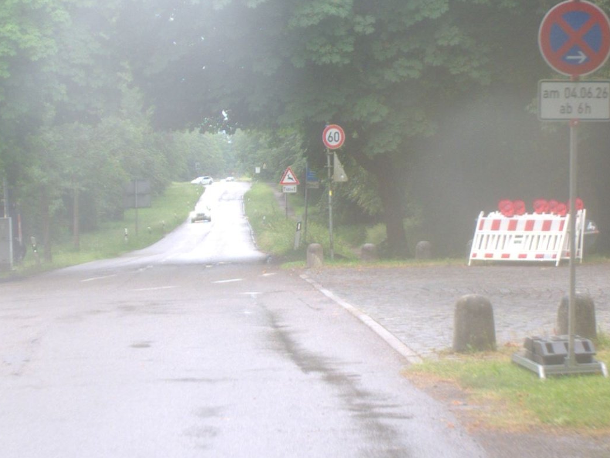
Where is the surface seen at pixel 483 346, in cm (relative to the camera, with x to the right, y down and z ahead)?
(161, 105, 1814)

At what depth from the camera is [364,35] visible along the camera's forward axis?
49.8 m

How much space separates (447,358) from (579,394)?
2868mm

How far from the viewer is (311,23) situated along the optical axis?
50.3 meters

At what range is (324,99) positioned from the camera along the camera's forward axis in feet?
169

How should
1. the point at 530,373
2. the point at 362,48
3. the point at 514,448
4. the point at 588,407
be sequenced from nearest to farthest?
the point at 514,448 → the point at 588,407 → the point at 530,373 → the point at 362,48

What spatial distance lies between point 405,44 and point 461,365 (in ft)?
114

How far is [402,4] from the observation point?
5110 cm

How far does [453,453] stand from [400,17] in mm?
40731

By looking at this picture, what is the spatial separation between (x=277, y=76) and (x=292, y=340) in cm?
3196

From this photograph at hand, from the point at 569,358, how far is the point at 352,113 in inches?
1546

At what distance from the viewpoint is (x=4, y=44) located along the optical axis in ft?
162

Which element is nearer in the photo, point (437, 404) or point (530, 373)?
point (437, 404)

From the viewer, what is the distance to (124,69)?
53006 mm

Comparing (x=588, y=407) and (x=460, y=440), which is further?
(x=588, y=407)

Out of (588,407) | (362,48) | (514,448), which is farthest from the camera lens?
(362,48)

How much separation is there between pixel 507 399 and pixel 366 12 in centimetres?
3552

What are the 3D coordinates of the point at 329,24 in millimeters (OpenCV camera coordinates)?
(605, -5058, 50288)

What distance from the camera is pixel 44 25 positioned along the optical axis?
5001 cm

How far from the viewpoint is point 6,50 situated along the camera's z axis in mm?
49368

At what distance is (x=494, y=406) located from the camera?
14439 mm

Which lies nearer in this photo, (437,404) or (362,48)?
(437,404)

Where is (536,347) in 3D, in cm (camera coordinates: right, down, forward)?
(212, 107, 1844)
